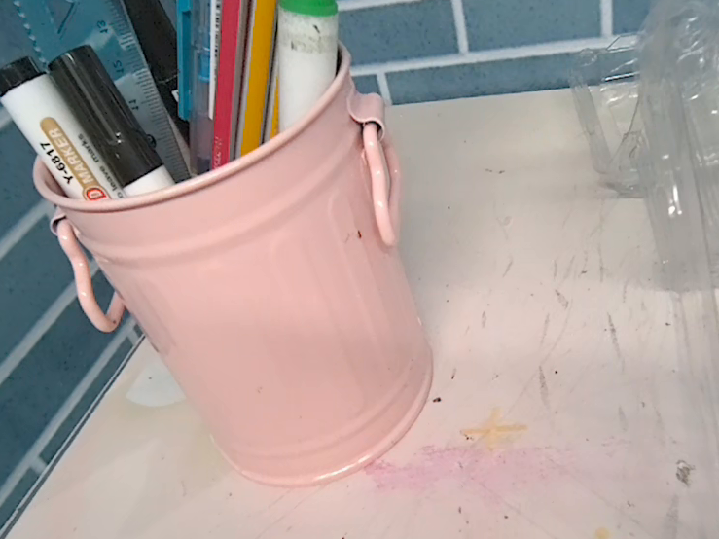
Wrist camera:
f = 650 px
Work out how far the point at (598, 504) is from the camera's viewpoint. Reply in plain English.
The scene depth at the point at (598, 504) is 188 millimetres.
Figure out whether the point at (353, 193) or the point at (413, 396) is nearer the camera. Reply in plain English.
Between the point at (413, 396) and the point at (353, 193), the one that comes first in depth is the point at (353, 193).
Find the distance between the point at (353, 193) and the point at (354, 91). Reply in plain English.
distance from the point at (353, 193) to the point at (354, 91) is roughly 28 millimetres
Pick the nearer of the point at (26, 125) and the point at (239, 457). Reply in plain English.
Between the point at (26, 125) and the point at (239, 457), the one closer to the camera is the point at (26, 125).
